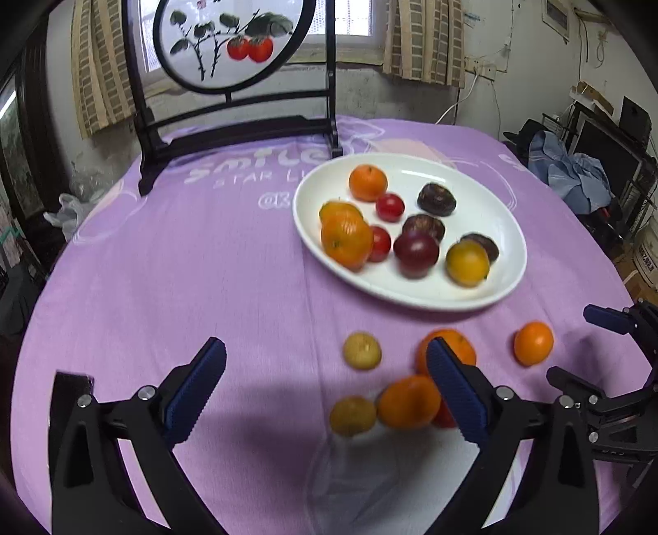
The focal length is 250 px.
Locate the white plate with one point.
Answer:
[472,296]

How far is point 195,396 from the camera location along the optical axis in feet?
0.25

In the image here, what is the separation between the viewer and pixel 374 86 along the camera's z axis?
82.6 cm

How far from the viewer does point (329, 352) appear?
0.582ft

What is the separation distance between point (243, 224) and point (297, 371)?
0.18 m

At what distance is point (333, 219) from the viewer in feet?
0.63

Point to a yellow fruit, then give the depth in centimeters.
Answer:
(468, 263), 18.7 centimeters

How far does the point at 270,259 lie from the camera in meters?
0.24

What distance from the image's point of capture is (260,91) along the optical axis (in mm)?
802

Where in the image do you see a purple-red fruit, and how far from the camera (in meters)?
(415,249), 0.194 meters

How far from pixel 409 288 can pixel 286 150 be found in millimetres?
323

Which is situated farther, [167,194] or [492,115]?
[492,115]

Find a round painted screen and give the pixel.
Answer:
(230, 37)

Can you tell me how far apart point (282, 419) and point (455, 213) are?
11.45 inches

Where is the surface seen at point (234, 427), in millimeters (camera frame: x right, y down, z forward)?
(-62, 106, 139)

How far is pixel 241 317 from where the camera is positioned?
0.642 ft

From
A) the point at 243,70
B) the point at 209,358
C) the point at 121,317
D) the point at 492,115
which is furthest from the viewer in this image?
the point at 492,115

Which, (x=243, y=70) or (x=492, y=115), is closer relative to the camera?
(x=243, y=70)

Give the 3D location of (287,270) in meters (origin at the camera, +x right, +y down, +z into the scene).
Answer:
(-0.034, 0.000, 0.227)

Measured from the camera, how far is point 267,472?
0.394ft

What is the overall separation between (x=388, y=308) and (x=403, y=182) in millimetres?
196

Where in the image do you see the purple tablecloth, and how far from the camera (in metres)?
[185,268], 0.229 metres
